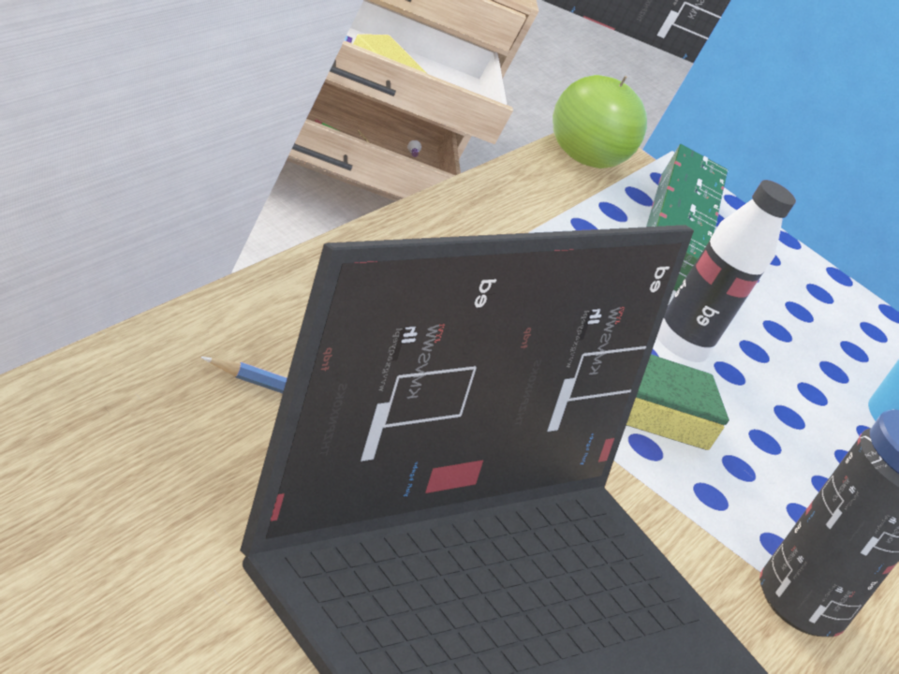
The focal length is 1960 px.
Q1. does the laptop at (475, 463) exceed 2 m in distance from the camera
(Y/N)
A1. N

Q2. Please give distance of pixel (292, 570) from the sponge at (679, 404). (Unit: m) Leave out the unit.
A2. 0.40

Q3. Does pixel (639, 274) lie beyond 2.1 m of the camera? (Y/N)
A3. N

Q4. what depth is the bottle at (725, 274) at
(Unit: m) Leave out the unit.
A4. 1.47

Q5. Is pixel (95, 0) or pixel (721, 131) the nearer one?
A5. pixel (95, 0)

Q6. what depth is the sponge at (679, 404) at
(Unit: m) Leave out the unit.
A6. 1.38

Q7. Camera distance of pixel (548, 417)? (Unit: m) Leave out the unit.
A7. 1.21

